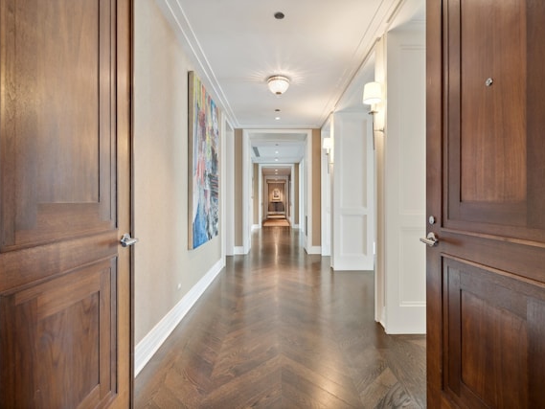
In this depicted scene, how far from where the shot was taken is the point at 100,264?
1.25 m

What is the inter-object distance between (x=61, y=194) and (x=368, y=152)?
4643 mm

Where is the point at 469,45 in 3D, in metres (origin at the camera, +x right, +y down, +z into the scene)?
(0.78, -0.63, 1.20)

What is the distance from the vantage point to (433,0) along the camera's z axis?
1.45 meters

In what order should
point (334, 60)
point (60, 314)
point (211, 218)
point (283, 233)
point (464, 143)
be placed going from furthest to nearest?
1. point (283, 233)
2. point (211, 218)
3. point (334, 60)
4. point (464, 143)
5. point (60, 314)

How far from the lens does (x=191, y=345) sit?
2.42 m

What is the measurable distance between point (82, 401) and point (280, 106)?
4.68 m

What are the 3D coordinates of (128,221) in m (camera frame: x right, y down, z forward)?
(-0.68, 0.08, 1.48)

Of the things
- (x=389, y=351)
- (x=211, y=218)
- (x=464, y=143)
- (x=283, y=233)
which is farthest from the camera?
(x=283, y=233)

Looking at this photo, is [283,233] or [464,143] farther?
[283,233]

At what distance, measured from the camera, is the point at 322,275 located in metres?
4.69

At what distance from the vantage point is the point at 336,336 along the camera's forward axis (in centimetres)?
255

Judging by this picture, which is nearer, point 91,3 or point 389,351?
point 91,3

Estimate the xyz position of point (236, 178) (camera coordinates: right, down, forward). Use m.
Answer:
(-0.76, -0.54, 6.49)

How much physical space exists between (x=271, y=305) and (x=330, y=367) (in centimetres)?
131

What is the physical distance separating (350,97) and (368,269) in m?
2.73

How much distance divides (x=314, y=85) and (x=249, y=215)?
3.87m

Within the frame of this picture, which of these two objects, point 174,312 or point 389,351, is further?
point 174,312

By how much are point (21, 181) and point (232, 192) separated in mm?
5296

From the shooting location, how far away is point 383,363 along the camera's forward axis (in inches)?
83.5

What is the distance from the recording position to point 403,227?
8.78 feet

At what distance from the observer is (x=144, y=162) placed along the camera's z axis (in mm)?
2244

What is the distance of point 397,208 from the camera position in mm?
2665
